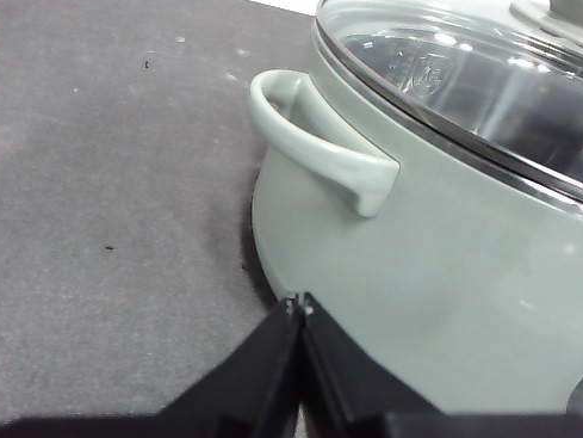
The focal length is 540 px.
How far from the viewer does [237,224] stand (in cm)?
33.6

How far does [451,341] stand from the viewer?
21.6 cm

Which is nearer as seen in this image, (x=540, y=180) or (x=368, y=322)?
(x=540, y=180)

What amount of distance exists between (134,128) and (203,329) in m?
0.188

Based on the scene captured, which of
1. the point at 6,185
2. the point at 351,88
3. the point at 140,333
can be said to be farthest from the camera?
the point at 6,185

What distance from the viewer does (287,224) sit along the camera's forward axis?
0.268 metres

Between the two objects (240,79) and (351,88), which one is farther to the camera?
(240,79)

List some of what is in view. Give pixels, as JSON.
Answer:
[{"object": "lid", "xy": [504, 80]}]

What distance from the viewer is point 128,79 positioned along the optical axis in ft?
1.478

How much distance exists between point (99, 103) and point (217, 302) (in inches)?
8.27

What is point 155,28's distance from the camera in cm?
55.9

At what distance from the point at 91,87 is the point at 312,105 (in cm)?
25.1

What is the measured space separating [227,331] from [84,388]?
0.069 metres

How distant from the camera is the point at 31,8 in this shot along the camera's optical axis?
0.511 metres

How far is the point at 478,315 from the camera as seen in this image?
20.6cm

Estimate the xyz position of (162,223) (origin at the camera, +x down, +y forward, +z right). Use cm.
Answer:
(0.3, 31.8, -7.5)

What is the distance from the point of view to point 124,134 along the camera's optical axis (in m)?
0.383

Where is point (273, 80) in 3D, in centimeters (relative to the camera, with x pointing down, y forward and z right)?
(-6.3, 24.6, -0.8)
